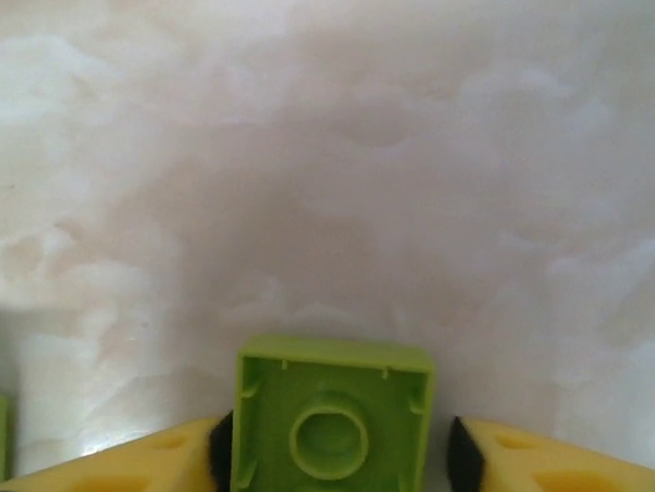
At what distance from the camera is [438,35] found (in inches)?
3.29

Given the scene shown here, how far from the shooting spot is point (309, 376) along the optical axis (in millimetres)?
85

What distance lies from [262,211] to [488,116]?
0.043m

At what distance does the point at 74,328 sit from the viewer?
0.095 meters

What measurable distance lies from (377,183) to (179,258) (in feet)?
0.128

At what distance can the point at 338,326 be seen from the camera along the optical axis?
0.091 meters

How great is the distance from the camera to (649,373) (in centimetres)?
8.8

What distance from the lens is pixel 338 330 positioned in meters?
0.091

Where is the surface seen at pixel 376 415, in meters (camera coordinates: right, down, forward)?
(0.009, 0.030, 0.085)

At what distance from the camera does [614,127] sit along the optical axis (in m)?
0.083

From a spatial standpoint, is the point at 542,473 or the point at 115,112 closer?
the point at 542,473

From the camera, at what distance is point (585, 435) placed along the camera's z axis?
9.0cm

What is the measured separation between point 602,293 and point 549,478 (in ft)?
0.118

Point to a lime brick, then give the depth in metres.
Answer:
(330, 412), 0.085 metres

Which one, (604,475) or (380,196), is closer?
(604,475)

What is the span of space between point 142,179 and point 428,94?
5.4 cm

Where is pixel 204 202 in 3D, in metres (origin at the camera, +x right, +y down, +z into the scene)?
(-0.022, -0.008, 0.090)
